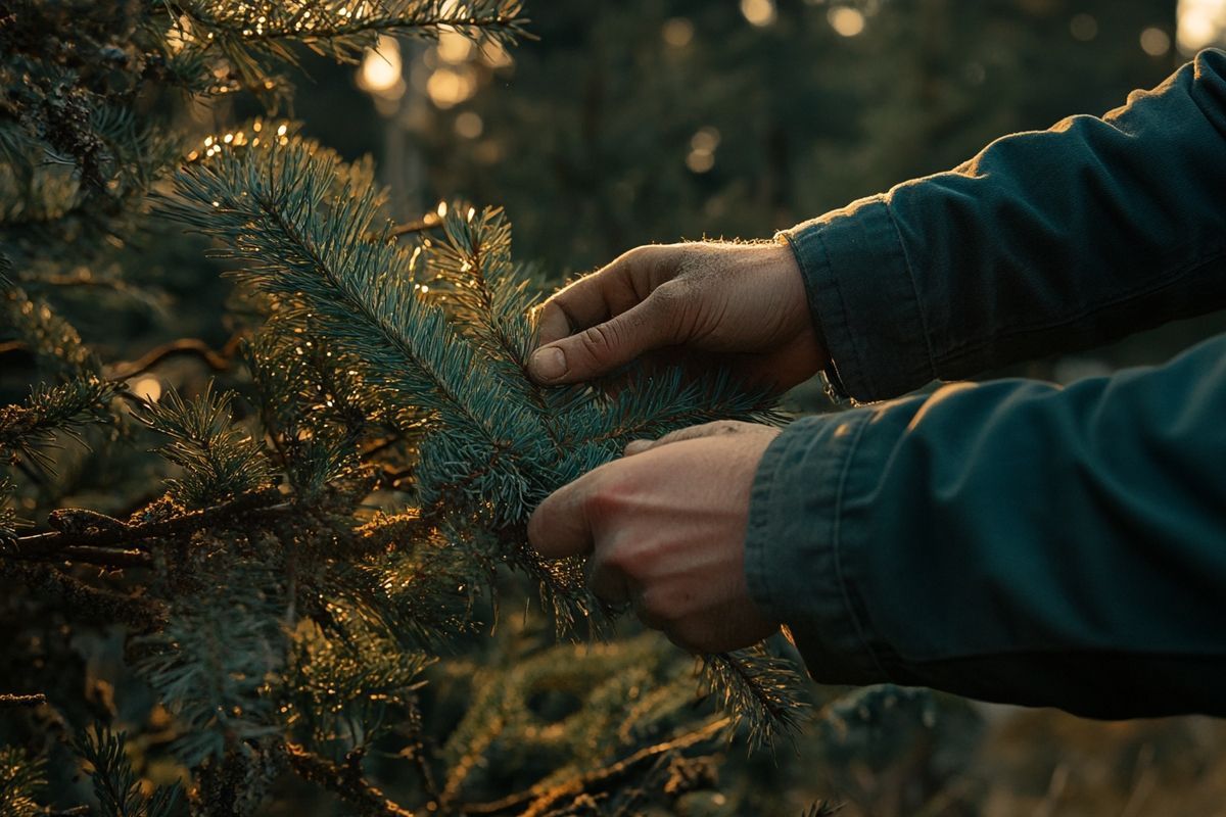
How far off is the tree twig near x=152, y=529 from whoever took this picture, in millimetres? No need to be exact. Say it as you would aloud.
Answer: Six hundred fifty-four millimetres.
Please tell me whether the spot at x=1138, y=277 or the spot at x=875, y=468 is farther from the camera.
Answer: The spot at x=1138, y=277.
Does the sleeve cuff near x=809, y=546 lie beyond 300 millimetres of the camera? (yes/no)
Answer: Yes.
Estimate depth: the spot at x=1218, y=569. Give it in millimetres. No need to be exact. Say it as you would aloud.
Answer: Five hundred forty-three millimetres.
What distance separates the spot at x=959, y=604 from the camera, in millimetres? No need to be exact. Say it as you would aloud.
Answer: Five hundred eighty millimetres.
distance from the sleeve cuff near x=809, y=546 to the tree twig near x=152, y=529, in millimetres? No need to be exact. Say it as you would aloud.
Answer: Three hundred ten millimetres.
